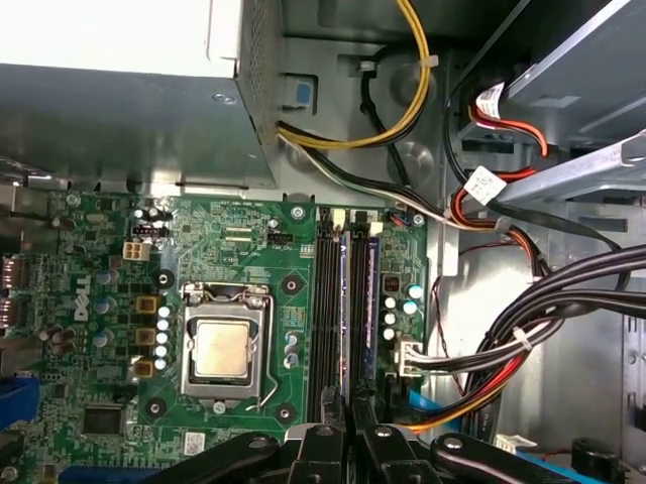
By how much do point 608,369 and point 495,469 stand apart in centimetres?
23.7

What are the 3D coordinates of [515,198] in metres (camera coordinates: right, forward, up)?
(0.081, 0.166, 0.021)

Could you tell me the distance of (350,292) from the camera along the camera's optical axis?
0.768 ft

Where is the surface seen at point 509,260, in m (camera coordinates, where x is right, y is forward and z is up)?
(0.123, 0.261, -0.009)

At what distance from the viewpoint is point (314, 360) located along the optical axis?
0.757 feet

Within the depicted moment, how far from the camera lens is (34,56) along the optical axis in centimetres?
9.6

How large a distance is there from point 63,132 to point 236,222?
104 mm

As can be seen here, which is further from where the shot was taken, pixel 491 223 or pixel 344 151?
pixel 344 151

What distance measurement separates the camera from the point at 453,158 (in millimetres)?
184

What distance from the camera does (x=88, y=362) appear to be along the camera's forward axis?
0.755 ft

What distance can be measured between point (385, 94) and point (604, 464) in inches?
9.79

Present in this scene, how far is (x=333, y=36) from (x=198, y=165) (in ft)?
0.427

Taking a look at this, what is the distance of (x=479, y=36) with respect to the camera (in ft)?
0.785

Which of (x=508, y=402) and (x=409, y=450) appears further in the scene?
(x=508, y=402)

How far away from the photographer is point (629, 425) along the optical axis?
0.854 ft

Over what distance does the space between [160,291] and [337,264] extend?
0.105 metres

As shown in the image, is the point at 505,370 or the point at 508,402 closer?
the point at 505,370

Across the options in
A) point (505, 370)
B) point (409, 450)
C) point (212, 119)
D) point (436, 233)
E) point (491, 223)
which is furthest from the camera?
point (436, 233)

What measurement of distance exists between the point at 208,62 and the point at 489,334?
0.176m

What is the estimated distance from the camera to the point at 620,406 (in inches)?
10.34

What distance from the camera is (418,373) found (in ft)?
0.697

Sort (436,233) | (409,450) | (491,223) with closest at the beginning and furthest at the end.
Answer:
1. (409,450)
2. (491,223)
3. (436,233)

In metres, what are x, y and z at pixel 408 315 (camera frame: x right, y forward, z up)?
(0.051, 0.237, -0.040)
